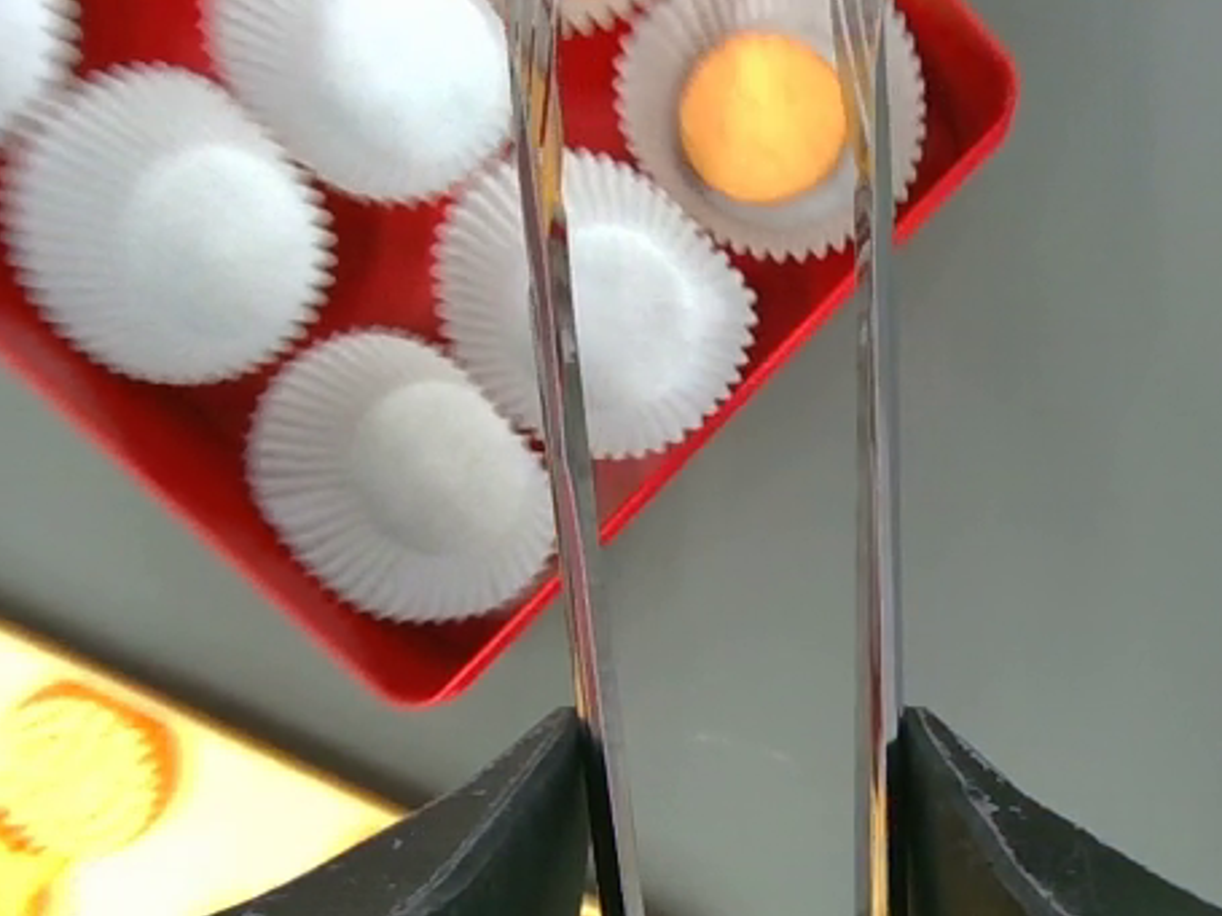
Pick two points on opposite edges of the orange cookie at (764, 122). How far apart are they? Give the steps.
Actual size ≈ 4.1 cm
Endpoints: (764, 33), (764, 202)
Size in the image = 202 − 33 = 169 px
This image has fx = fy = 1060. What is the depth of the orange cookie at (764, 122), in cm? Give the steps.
Distance = focal length × actual size ÷ size in the image = 1060 × 4.1 ÷ 169 = 25.7 cm
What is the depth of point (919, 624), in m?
0.301
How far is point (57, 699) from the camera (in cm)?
28.3
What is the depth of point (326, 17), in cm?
24.8
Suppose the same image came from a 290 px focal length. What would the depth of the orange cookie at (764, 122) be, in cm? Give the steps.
Distance = focal length × actual size ÷ size in the image = 290 × 4.1 ÷ 169 = 7.0 cm
